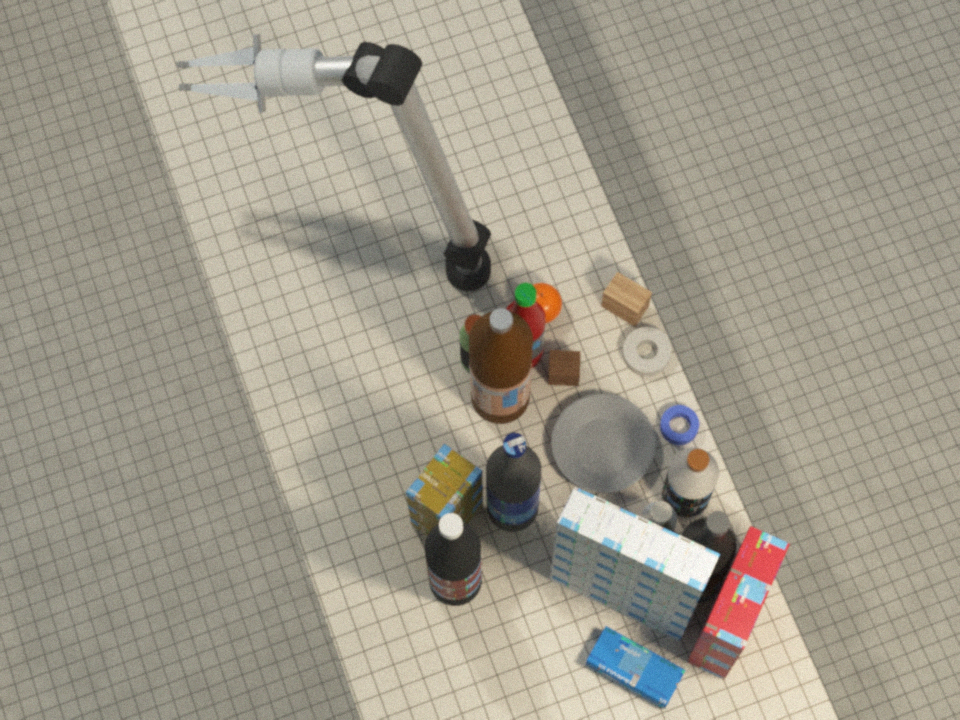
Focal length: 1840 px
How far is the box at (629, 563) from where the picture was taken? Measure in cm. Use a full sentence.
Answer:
The box at (629, 563) is at a depth of 235 cm.
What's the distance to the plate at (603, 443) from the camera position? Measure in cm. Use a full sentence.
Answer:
By my estimate, the plate at (603, 443) is 270 cm from the camera.
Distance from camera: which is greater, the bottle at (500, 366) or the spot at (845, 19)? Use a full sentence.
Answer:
Of the pair the bottle at (500, 366) and the spot at (845, 19), the one farther out is the spot at (845, 19).
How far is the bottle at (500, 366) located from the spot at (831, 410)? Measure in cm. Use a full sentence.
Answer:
The straight-line distance between the bottle at (500, 366) and the spot at (831, 410) is 109 cm.
